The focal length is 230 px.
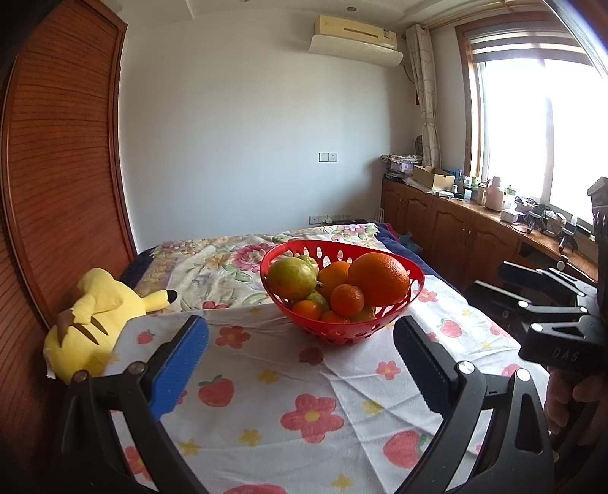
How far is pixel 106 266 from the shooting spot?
764 mm

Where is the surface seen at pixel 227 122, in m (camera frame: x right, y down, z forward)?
(-0.636, -1.091, 1.673)

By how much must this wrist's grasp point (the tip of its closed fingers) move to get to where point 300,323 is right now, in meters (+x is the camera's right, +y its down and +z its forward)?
(-0.003, 0.052, 0.144)

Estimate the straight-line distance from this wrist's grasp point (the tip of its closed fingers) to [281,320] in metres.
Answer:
0.26

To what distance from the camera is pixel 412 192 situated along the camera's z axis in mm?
1750

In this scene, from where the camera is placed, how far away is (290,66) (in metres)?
1.55

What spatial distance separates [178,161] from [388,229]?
5.866ft

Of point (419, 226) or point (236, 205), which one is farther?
point (236, 205)

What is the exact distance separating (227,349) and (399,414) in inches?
9.92

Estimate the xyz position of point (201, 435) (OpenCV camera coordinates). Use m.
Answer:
(-0.113, 0.205, 0.183)

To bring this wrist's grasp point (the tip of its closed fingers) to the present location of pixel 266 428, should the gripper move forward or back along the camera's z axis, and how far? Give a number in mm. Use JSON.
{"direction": "forward", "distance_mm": 72}

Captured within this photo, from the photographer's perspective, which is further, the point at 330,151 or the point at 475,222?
the point at 330,151

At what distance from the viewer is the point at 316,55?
153.2 centimetres

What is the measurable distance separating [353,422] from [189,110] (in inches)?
85.73

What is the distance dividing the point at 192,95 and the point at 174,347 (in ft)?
7.03

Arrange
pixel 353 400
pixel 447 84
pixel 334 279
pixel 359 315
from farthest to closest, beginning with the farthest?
pixel 447 84 → pixel 334 279 → pixel 359 315 → pixel 353 400

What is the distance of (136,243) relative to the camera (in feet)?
6.28

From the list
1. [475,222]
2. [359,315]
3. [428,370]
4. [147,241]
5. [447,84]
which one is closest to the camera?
[428,370]

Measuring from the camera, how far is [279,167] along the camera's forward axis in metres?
1.95

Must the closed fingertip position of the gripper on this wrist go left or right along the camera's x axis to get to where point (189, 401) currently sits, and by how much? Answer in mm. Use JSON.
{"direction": "left", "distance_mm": 142}

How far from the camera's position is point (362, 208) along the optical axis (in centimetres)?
228.1

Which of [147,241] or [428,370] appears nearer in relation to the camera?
[428,370]

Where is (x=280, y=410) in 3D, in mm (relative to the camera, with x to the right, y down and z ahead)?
(-26, 184, 225)

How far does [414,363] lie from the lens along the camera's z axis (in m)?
0.09

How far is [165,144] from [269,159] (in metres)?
0.95

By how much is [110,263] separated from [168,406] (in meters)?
1.10

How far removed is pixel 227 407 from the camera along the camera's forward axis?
224mm
